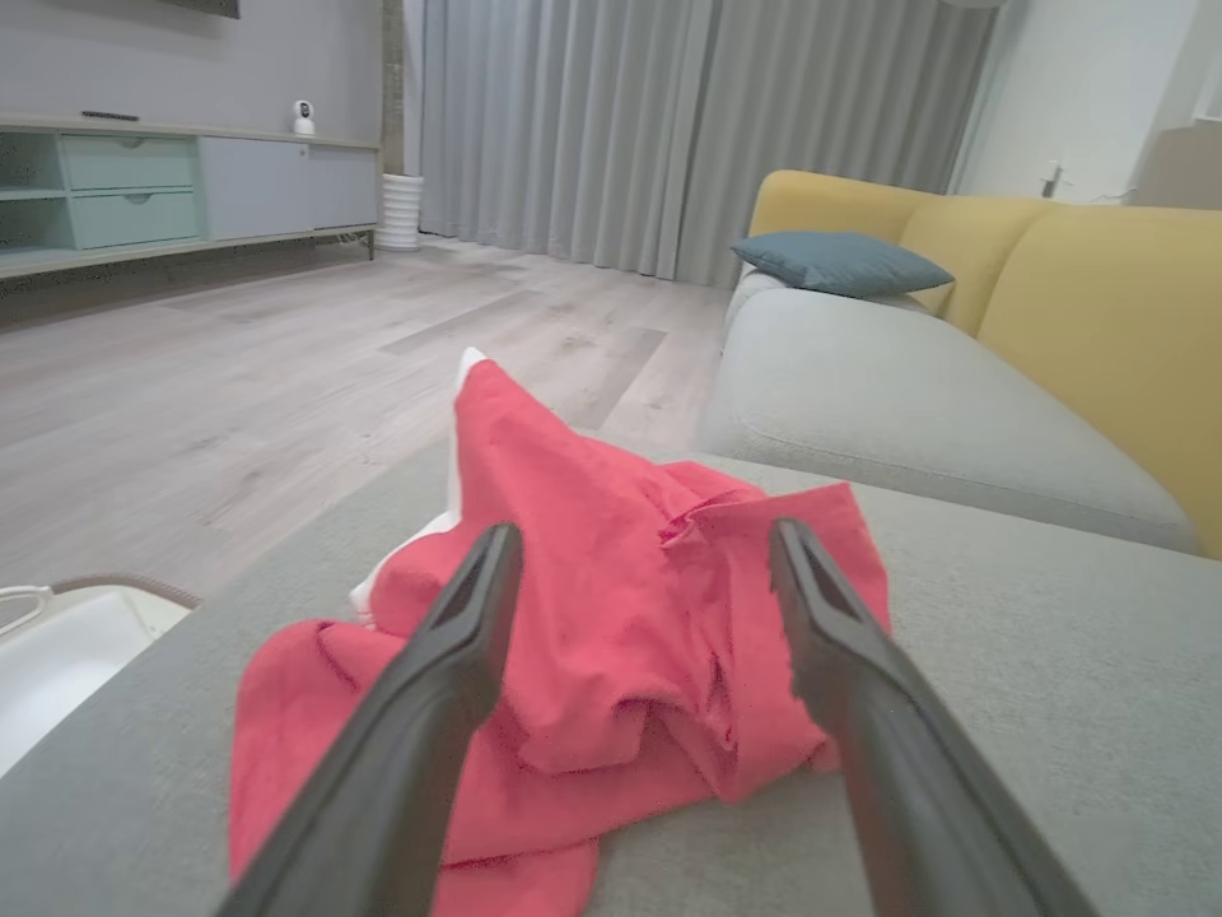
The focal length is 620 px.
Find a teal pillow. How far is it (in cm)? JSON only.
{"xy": [830, 263], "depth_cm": 167.4}
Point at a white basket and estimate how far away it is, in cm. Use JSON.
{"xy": [5, 708], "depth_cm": 51.5}
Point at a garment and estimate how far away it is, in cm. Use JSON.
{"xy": [638, 583], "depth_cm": 23.7}
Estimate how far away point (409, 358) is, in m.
1.747
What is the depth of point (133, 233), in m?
1.745
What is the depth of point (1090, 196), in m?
1.767
